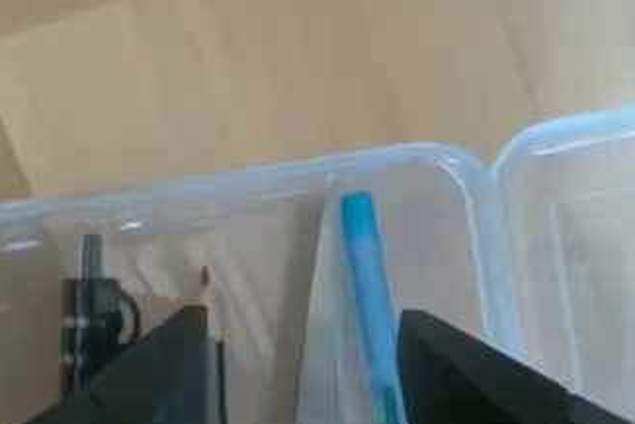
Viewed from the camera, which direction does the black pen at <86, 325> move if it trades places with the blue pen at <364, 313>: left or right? right
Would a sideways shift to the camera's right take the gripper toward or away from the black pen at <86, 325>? away from
